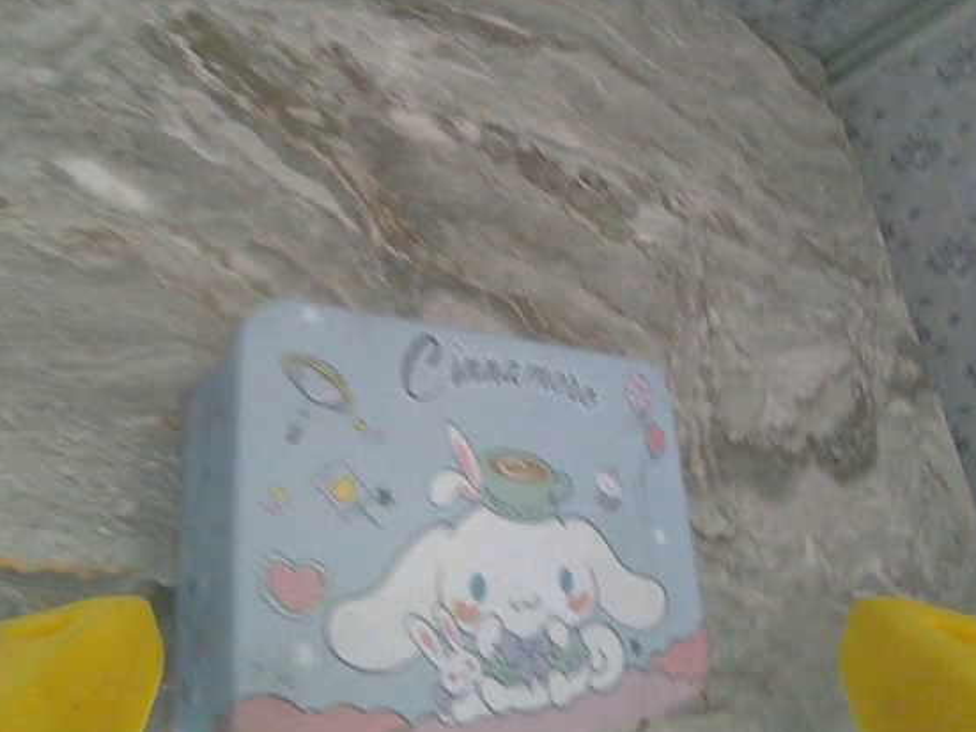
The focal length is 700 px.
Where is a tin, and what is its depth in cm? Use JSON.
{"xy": [445, 552], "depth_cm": 20.7}
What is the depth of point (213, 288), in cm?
26.3
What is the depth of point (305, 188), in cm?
29.6
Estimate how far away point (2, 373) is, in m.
0.215
